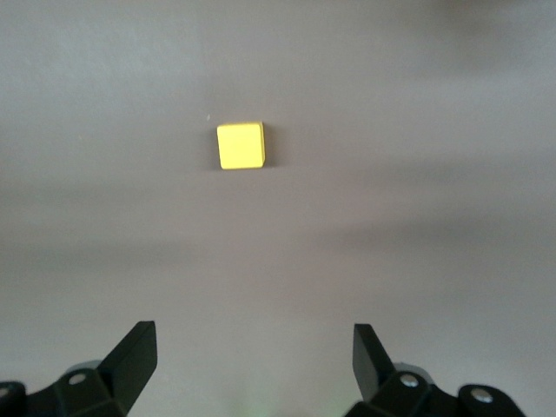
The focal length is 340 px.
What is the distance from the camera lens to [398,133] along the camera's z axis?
428mm

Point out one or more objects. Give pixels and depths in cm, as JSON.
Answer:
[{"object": "block", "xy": [239, 146], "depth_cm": 38.9}]

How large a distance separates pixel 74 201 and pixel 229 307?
0.885ft

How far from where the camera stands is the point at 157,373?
556 millimetres

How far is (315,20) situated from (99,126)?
0.30 m

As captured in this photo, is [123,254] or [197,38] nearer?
[197,38]

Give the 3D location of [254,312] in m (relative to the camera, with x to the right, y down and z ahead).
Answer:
(-0.040, 0.157, 0.514)

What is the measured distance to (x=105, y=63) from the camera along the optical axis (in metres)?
0.41

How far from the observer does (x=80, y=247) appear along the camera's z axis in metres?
0.49

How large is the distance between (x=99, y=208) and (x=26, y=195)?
4.06 inches

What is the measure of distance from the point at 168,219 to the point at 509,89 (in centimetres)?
47.1

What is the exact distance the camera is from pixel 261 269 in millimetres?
492

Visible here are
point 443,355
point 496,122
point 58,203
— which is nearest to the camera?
point 496,122

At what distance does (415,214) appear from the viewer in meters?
0.46

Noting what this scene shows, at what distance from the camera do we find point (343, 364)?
1.773 feet

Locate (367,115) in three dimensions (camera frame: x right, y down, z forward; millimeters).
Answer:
(109, -119, 422)

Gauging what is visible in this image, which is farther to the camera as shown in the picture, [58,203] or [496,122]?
[58,203]

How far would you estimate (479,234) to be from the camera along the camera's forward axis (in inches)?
18.34
